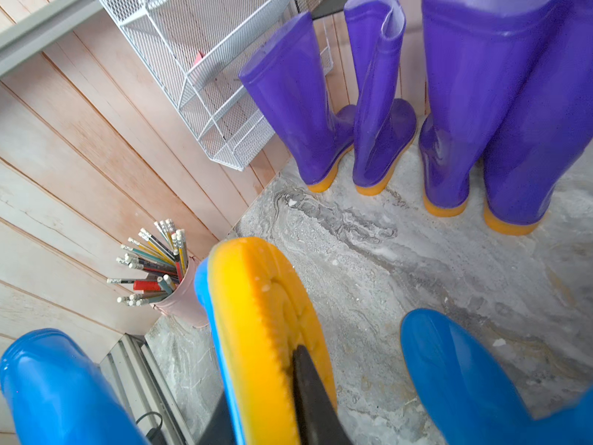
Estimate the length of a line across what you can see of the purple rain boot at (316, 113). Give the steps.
Physical size ≈ 22.9 cm
Endpoints: (270, 39), (342, 155)
Size in pixels = √((342 − 270)² + (155 − 39)²) = 137 px
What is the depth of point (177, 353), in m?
0.463
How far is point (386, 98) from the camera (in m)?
0.333
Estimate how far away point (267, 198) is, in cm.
59.9
